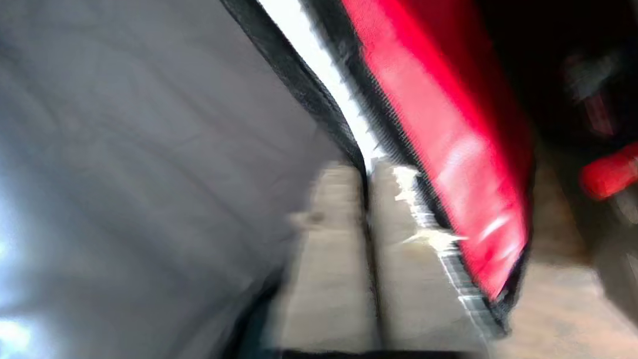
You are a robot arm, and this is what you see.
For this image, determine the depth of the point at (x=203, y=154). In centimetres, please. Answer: roughly 28.9 centimeters
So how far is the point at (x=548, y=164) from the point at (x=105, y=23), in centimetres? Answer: roughly 32.5 centimeters
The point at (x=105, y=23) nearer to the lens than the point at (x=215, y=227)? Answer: yep
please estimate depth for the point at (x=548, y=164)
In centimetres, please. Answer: roughly 27.8 centimeters
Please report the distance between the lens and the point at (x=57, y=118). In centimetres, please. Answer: roughly 28.3 centimeters
